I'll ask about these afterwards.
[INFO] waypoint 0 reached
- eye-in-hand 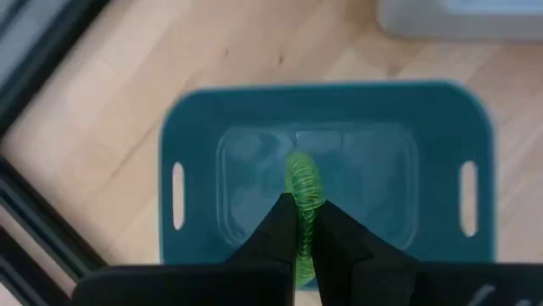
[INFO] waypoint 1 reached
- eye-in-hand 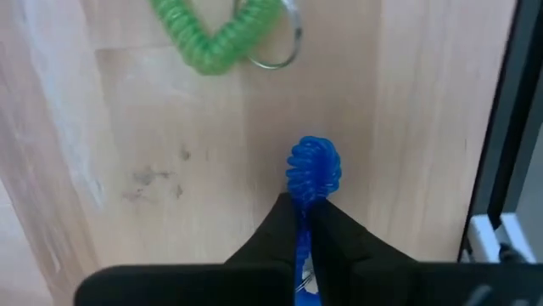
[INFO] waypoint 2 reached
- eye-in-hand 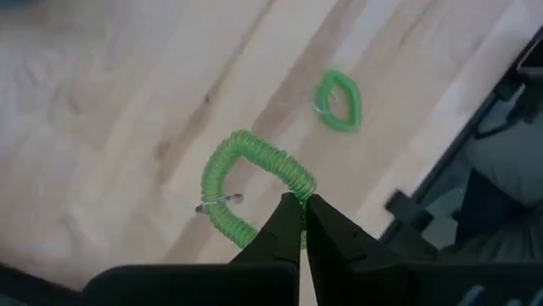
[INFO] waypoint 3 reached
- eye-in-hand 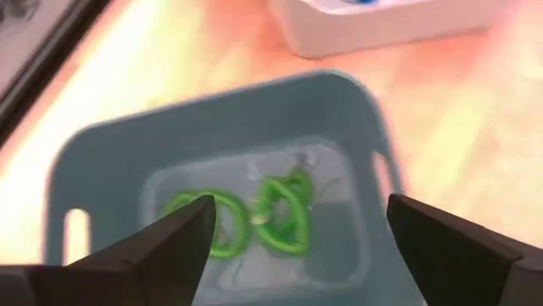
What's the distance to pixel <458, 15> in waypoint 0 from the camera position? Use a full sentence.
The distance between the camera and pixel <458, 15> in waypoint 0 comes out to 7.1 inches.
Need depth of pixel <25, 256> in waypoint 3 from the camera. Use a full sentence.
The scene depth at pixel <25, 256> in waypoint 3 is 10.1 inches.
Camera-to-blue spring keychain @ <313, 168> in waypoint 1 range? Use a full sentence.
The estimated depth of the blue spring keychain @ <313, 168> in waypoint 1 from the camera is 3.9 inches.
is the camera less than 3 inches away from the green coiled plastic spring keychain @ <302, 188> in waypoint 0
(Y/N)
N.
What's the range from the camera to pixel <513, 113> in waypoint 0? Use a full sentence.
The camera is separated from pixel <513, 113> in waypoint 0 by 9.0 inches.
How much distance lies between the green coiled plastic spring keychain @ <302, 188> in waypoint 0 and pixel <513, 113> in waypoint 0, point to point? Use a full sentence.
The actual distance between the green coiled plastic spring keychain @ <302, 188> in waypoint 0 and pixel <513, 113> in waypoint 0 is close to 9.3 inches.
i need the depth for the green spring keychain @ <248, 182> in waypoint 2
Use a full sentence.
The distance from the camera to the green spring keychain @ <248, 182> in waypoint 2 is 10.2 inches.
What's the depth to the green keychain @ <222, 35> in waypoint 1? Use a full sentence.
The green keychain @ <222, 35> in waypoint 1 lies at roughly 3.4 inches from the camera.
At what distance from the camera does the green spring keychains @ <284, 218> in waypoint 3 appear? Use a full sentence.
The depth of the green spring keychains @ <284, 218> in waypoint 3 is 8.3 inches.
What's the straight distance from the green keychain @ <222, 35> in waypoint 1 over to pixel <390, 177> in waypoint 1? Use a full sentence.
The straight-line distance between the green keychain @ <222, 35> in waypoint 1 and pixel <390, 177> in waypoint 1 is 3.2 inches.
